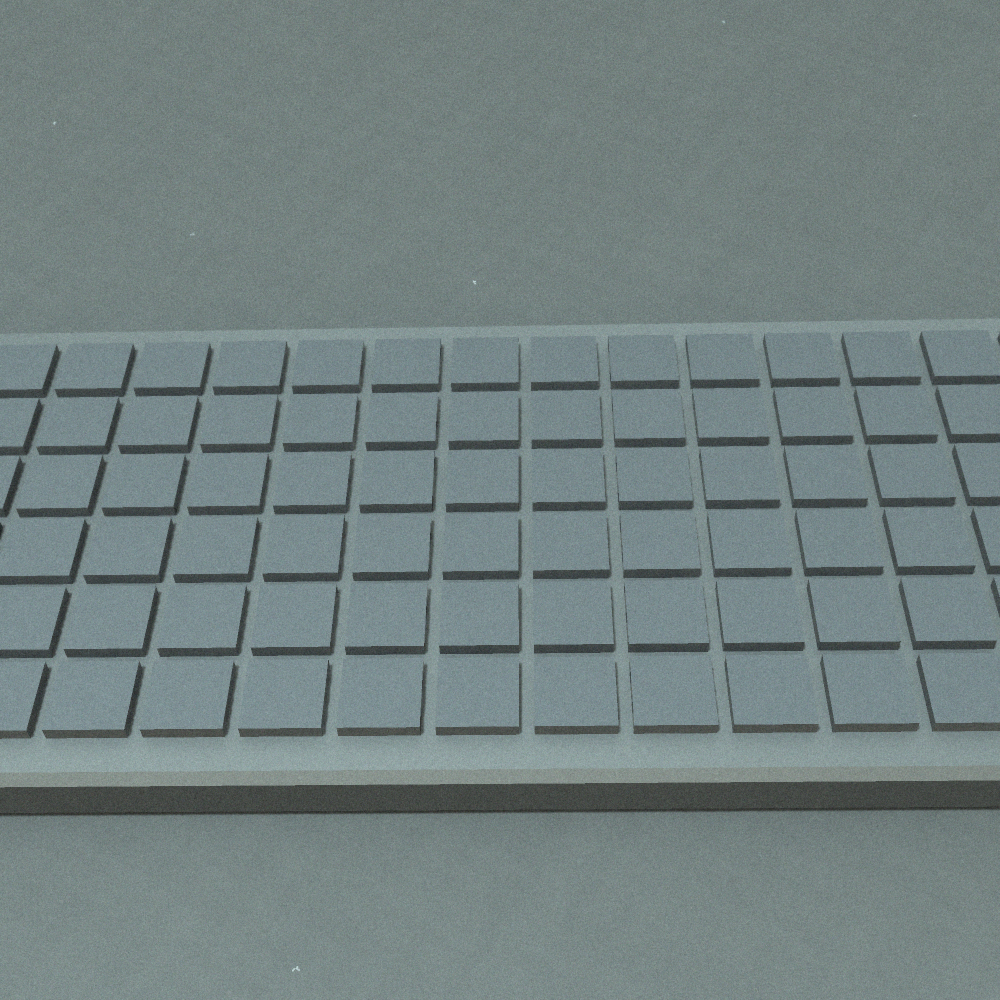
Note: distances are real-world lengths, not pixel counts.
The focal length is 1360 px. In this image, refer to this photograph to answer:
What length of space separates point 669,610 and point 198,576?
99 mm

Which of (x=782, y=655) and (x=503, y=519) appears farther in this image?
(x=503, y=519)

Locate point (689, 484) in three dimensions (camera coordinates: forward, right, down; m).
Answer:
(0.301, 0.042, -0.003)

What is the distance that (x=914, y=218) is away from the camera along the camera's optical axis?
0.388 meters

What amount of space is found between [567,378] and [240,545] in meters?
0.087

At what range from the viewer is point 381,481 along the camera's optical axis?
0.996ft

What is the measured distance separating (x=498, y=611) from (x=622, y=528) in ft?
0.112

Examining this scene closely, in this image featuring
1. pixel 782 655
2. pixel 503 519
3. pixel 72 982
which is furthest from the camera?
pixel 503 519

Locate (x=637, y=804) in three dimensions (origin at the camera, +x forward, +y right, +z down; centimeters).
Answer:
(26.4, 2.7, 5.9)

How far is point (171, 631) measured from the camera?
0.278 meters

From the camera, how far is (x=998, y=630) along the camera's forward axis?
0.906 ft

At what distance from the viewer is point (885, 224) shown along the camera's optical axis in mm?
387

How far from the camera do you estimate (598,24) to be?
46.3 cm

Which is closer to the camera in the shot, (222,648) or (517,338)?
(222,648)

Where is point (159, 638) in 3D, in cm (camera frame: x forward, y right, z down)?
(27.7, -6.9, 2.8)

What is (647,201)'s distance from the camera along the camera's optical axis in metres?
0.397

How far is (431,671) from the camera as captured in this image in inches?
10.76

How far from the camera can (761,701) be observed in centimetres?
26.3

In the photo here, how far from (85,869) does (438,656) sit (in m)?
0.079

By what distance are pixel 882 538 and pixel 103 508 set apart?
0.170 m

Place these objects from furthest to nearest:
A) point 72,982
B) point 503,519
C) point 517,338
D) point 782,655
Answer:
point 517,338, point 503,519, point 782,655, point 72,982

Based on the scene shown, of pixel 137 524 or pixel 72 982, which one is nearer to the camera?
pixel 72 982
